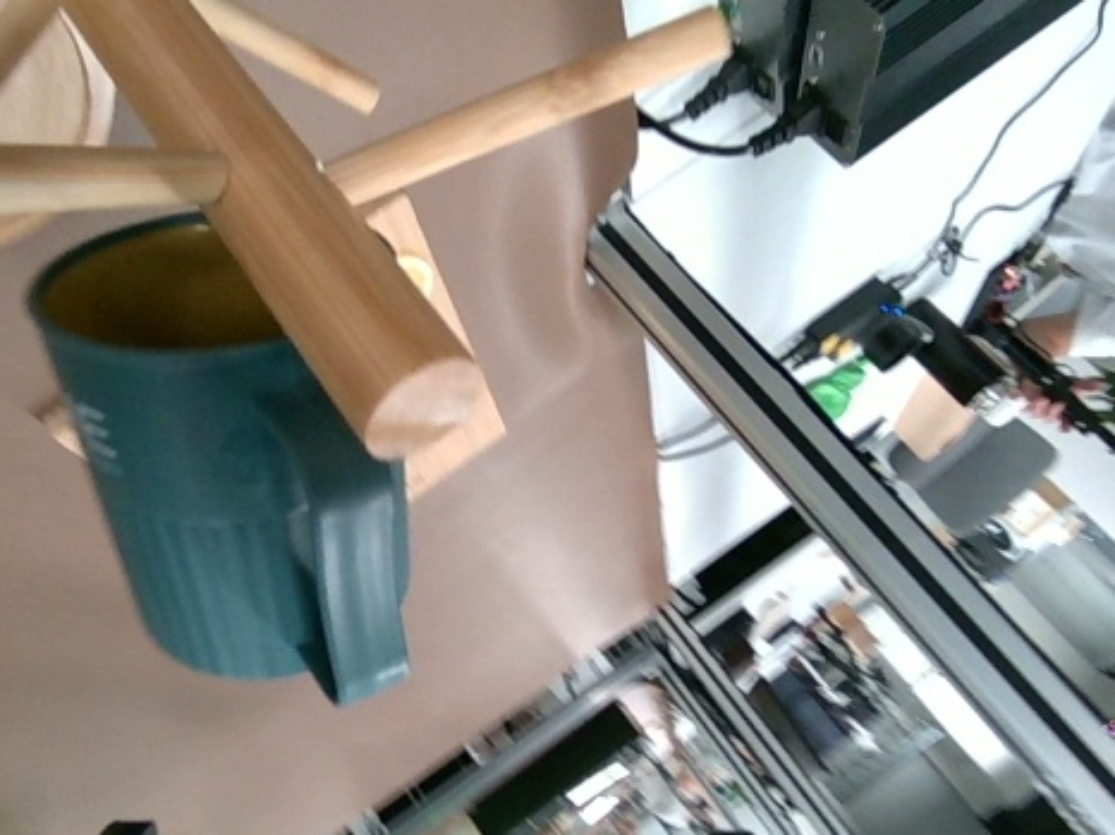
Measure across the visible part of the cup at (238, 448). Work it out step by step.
True size ≈ 11.0 cm
Edges: (156, 221), (326, 692)
Apparent size = √((326 − 156)² + (692 − 221)²) = 501 px
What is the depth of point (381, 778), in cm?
163.5
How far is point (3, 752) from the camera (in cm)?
78.3
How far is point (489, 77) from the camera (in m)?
0.50
